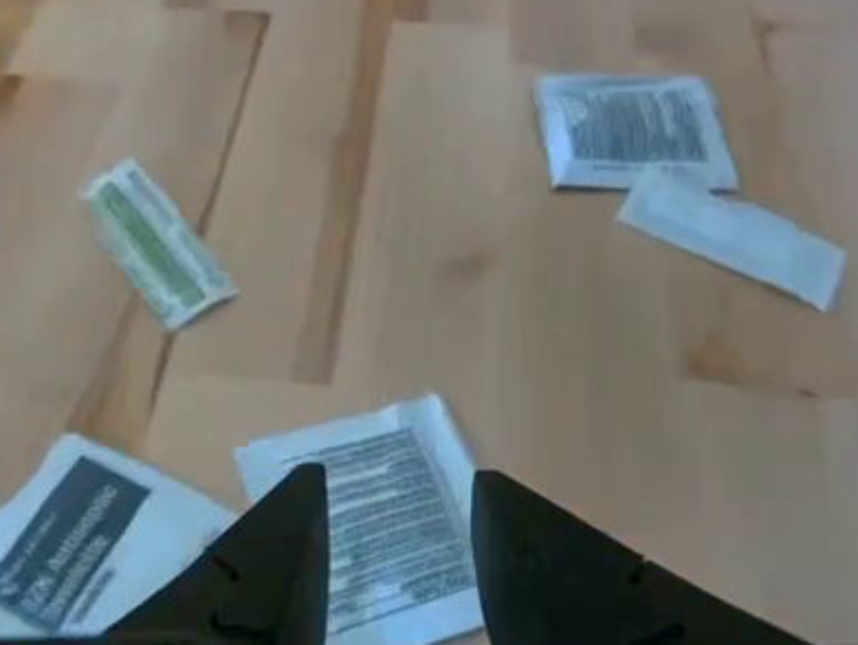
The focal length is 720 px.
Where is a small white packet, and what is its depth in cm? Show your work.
Pixel: (628, 124)
Edges: (542, 132), (722, 132)
Span in pixels = 722 − 542 = 180 px
Physical span ≈ 5.7 cm
Distance from the camera = focal length × physical span / span in pixels = 720 × 5.7 / 180 = 22.8 cm
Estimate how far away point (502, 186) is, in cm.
21.4
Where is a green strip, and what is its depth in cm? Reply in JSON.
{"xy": [152, 247], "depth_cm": 20.3}
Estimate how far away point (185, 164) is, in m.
0.221
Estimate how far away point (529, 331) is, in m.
0.187
